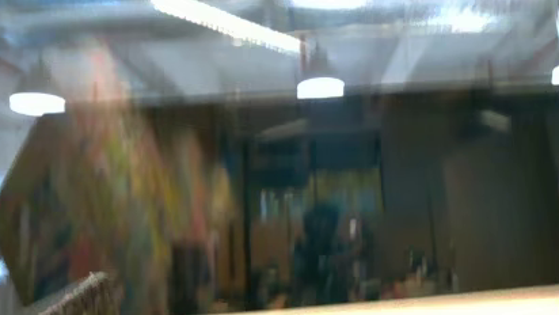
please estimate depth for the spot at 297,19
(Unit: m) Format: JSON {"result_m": 2.57}
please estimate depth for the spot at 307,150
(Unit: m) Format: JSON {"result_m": 1.00}
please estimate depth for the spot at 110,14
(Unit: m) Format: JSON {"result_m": 2.54}
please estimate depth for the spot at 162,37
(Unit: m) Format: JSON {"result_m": 2.63}
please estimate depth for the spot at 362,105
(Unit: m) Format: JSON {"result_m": 0.99}
